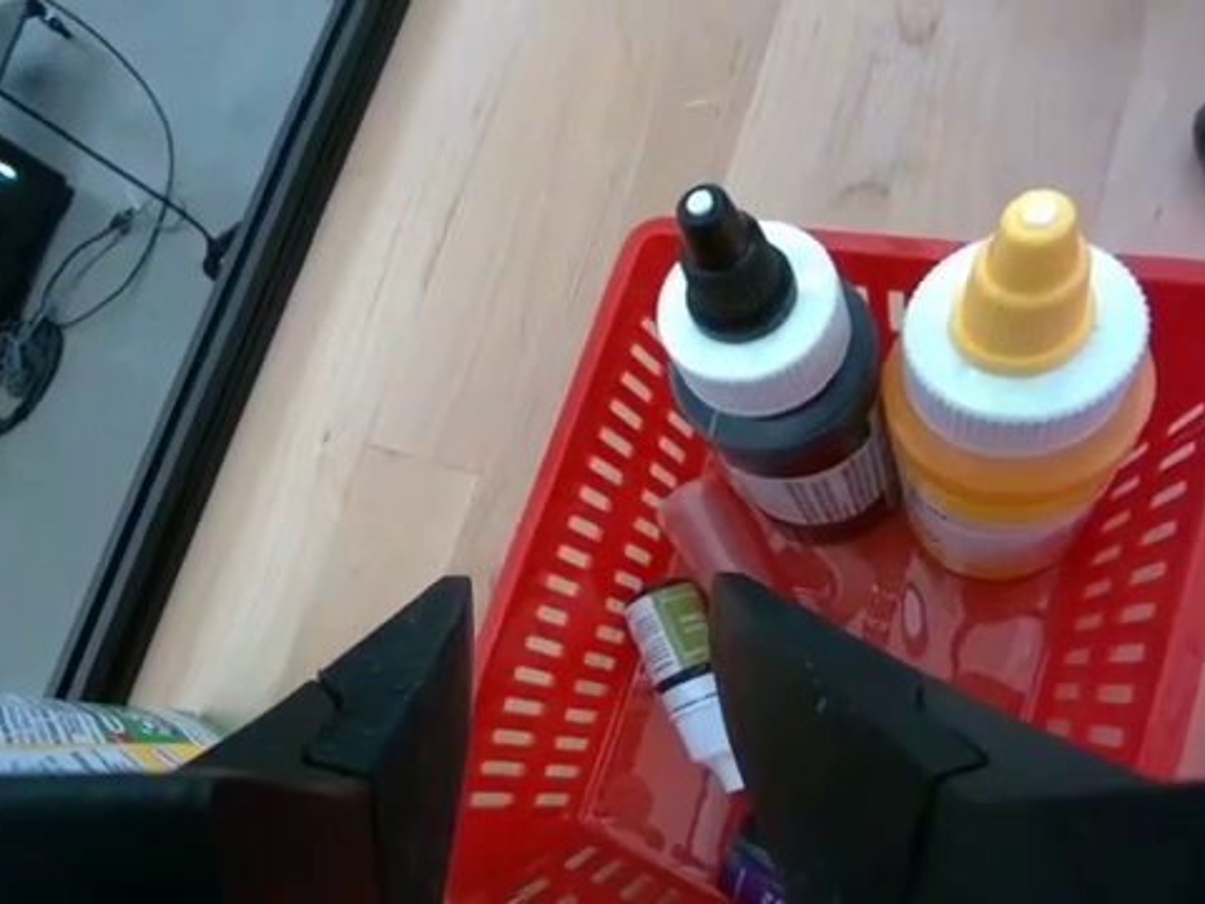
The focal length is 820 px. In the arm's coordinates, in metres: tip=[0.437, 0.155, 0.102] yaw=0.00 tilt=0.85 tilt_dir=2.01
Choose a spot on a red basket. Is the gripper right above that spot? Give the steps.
Red basket: pixel (1108, 603)
Where the gripper would land: (742, 688)
Offset right in the picture ≈ 0.072 m
Offset up in the picture ≈ 0.007 m
Picture right, in the arm's axes = (cos(yaw), sin(yaw)) = (cos(0.00), sin(0.00)) = (1.000, 0.000)
Picture up, in the arm's axes = (-sin(yaw), cos(yaw)) = (0.000, 1.000)
Move = offset right * picture right + offset up * picture up = 0.072 * (1.000, 0.000) + 0.007 * (0.000, 1.000) = (0.072, 0.007) m
New position = tip + move = (0.437, 0.155) + (0.072, 0.007) = (0.509, 0.162) m
Length of the move = sqrt(0.072^2 + 0.007^2) = 0.072 m
Lined up (within 0.02 m)? 0.072 >= 0.02, so no
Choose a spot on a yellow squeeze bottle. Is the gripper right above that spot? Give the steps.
Yellow squeeze bottle: pixel (1012, 377)
Where the gripper would land: (742, 688)
Offset right in the picture ≈ 0.056 m
Offset up in the picture ≈ 0.021 m
Picture right, in the arm's axes = (cos(yaw), sin(yaw)) = (cos(0.00), sin(0.00)) = (1.000, 0.000)
Picture up, in the arm's axes = (-sin(yaw), cos(yaw)) = (0.000, 1.000)
Move = offset right * picture right + offset up * picture up = 0.056 * (1.000, 0.000) + 0.021 * (0.000, 1.000) = (0.056, 0.021) m
New position = tip + move = (0.437, 0.155) + (0.056, 0.021) = (0.493, 0.176) m
Length of the move = sqrt(0.056^2 + 0.021^2) = 0.060 m
Lined up (within 0.02 m)? 0.060 >= 0.02, so no
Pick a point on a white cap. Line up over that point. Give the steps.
White cap: pixel (779, 377)
Where the gripper would land: (742, 688)
Offset right in the picture ≈ 0.028 m
Offset up in the picture ≈ 0.030 m
Picture right, in the arm's axes = (cos(yaw), sin(yaw)) = (cos(0.00), sin(0.00)) = (1.000, 0.000)
Picture up, in the arm's axes = (-sin(yaw), cos(yaw)) = (0.000, 1.000)
Move = offset right * picture right + offset up * picture up = 0.028 * (1.000, 0.000) + 0.030 * (0.000, 1.000) = (0.028, 0.030) m
New position = tip + move = (0.437, 0.155) + (0.028, 0.030) = (0.465, 0.185) m
Length of the move = sqrt(0.028^2 + 0.030^2) = 0.041 m
Already lined up (within 0.02 m)? 0.041 >= 0.02, so no
